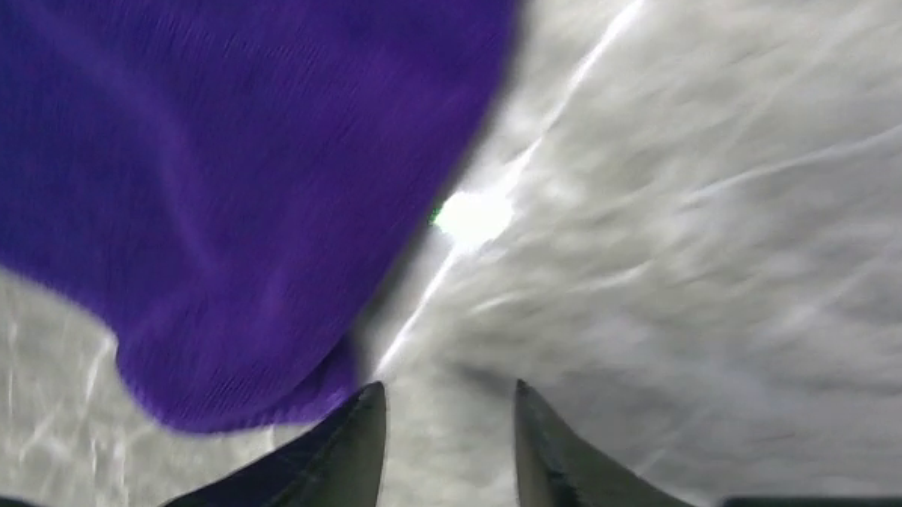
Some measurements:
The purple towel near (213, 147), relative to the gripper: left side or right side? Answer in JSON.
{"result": "left"}

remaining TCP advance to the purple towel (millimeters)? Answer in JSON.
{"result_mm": 57}

